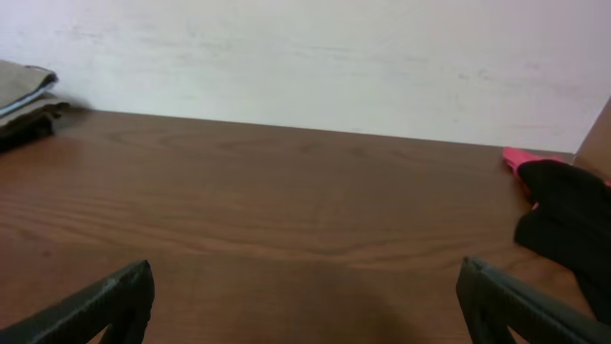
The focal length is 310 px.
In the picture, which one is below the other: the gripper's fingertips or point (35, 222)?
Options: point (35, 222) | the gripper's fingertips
the gripper's fingertips
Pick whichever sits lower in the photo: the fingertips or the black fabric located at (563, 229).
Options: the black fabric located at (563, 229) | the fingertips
the fingertips
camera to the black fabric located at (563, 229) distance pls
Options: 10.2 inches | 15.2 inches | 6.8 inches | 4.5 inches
15.2 inches
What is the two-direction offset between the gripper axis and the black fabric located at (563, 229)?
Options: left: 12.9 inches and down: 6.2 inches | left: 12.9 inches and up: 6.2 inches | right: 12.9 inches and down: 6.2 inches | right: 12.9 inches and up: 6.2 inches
right: 12.9 inches and down: 6.2 inches
